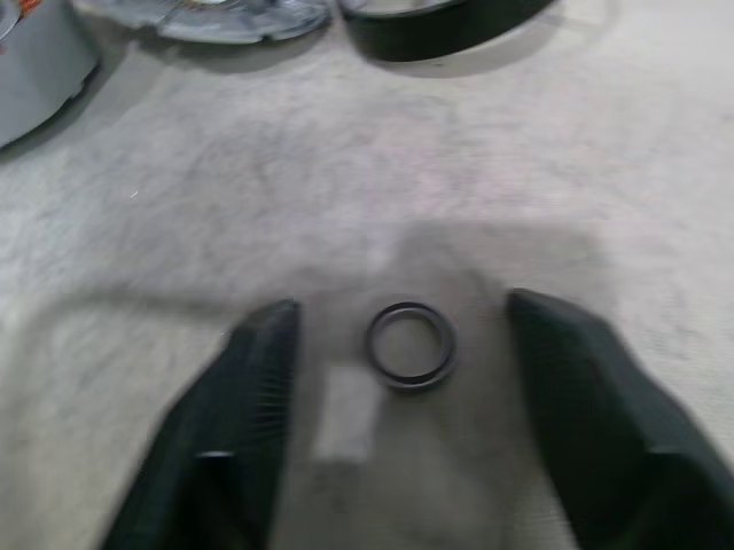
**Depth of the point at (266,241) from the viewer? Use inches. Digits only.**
4.9

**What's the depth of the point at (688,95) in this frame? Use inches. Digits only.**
5.4

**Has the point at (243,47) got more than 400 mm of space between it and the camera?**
No

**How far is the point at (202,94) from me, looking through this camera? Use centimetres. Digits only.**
16.1

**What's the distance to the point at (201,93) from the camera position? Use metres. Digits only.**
0.162

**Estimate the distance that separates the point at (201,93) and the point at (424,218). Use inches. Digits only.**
3.9

